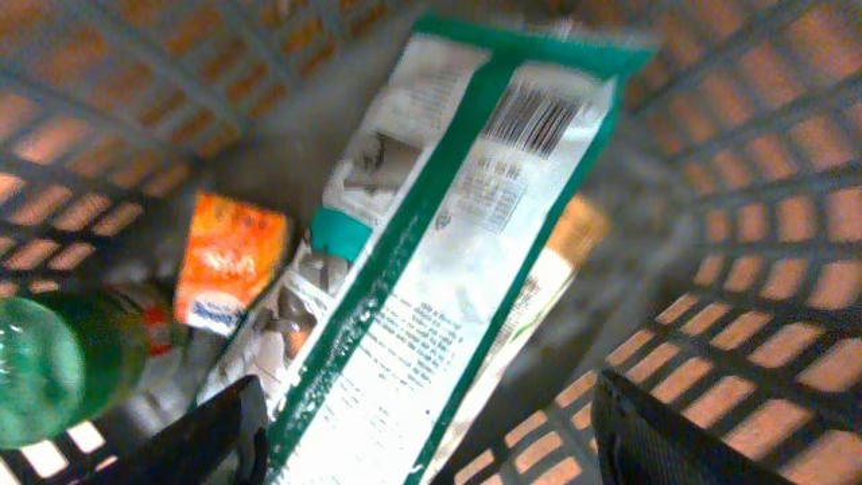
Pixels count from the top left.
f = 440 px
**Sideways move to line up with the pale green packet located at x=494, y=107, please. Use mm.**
28 mm right.

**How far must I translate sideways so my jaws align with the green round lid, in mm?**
165 mm left.

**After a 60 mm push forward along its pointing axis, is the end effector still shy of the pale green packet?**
Yep.

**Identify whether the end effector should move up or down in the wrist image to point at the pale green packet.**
Up.

